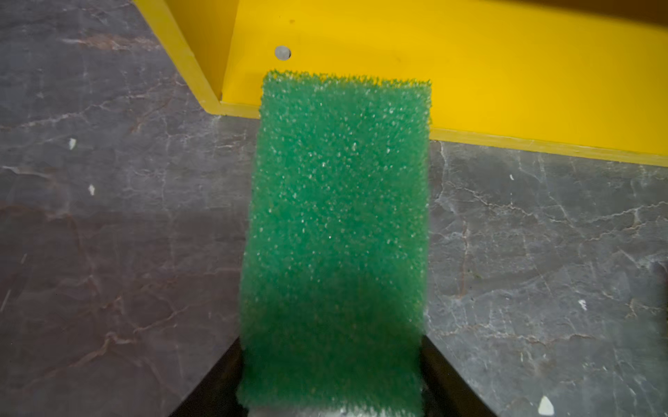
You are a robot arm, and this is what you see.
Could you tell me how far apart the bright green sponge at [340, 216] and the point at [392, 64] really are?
Approx. 5 in
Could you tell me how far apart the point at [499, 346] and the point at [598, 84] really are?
Approx. 7 in
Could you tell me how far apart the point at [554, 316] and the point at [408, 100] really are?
Approx. 6 in
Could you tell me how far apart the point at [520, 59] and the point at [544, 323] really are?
Approx. 6 in
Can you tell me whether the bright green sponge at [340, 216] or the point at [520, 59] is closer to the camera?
The bright green sponge at [340, 216]
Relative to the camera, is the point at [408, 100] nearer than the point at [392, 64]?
Yes
